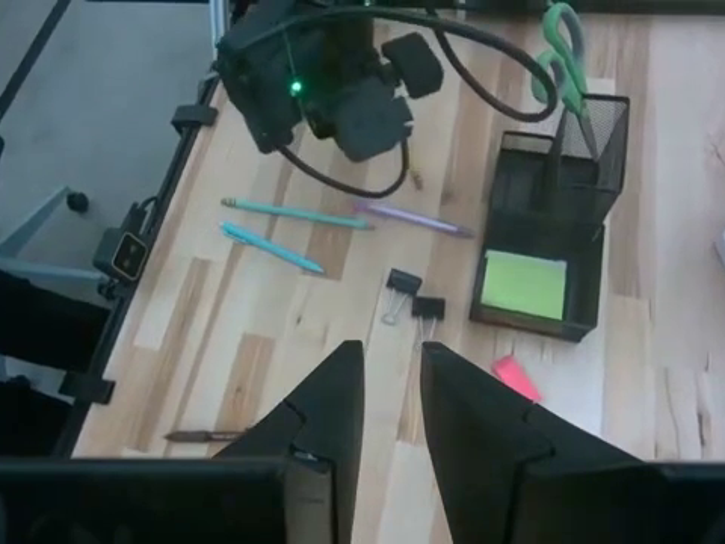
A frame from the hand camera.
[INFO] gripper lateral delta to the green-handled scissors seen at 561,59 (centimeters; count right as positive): 17.4
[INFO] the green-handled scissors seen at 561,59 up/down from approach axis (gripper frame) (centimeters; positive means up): 8.2
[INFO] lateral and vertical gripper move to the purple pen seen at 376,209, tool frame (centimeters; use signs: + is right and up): 2.5, -6.8
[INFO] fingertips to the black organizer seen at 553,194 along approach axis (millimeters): 382
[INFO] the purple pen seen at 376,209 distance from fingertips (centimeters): 44.9
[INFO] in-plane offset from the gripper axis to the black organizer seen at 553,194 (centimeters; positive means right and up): 19.5, -3.8
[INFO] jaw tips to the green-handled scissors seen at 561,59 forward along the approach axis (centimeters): 35.9
